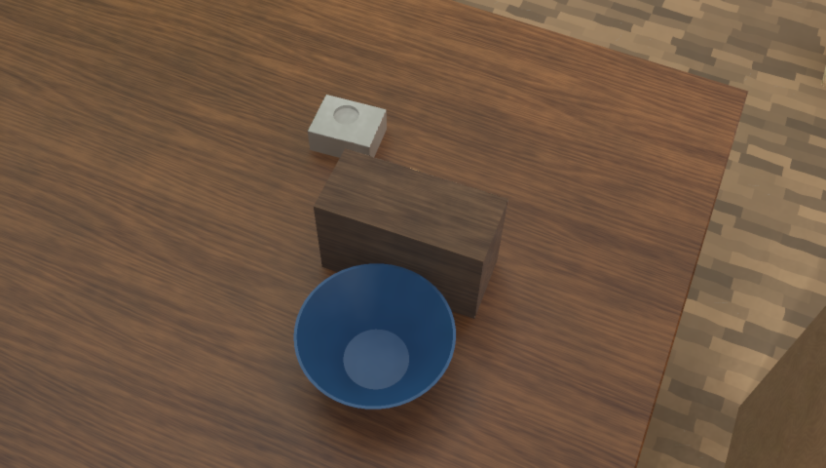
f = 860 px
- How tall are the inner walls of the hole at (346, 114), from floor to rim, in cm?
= 0.5
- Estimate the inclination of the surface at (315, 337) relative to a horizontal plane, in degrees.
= 54
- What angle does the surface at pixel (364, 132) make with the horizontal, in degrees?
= 0
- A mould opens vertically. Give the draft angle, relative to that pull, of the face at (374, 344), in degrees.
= 90
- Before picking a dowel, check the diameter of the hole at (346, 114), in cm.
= 2.8
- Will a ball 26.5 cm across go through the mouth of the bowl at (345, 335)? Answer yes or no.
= No
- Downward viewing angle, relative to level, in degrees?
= 56
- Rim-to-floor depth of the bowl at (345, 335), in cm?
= 5.4
